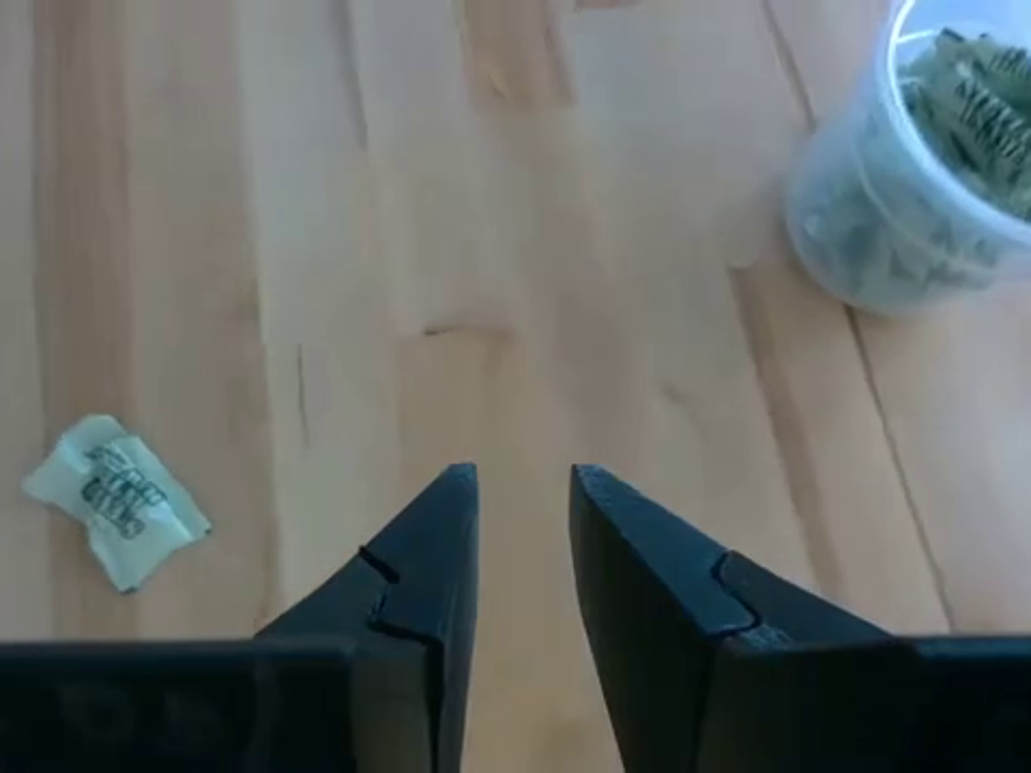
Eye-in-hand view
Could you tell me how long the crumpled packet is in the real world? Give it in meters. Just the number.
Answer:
0.051
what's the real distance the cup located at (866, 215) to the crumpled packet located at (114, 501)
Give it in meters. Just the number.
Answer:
0.257
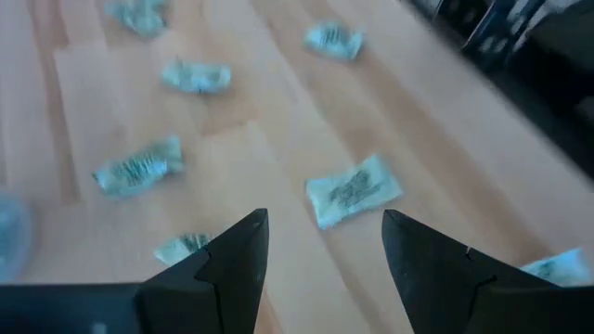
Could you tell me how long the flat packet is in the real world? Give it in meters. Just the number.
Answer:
0.059
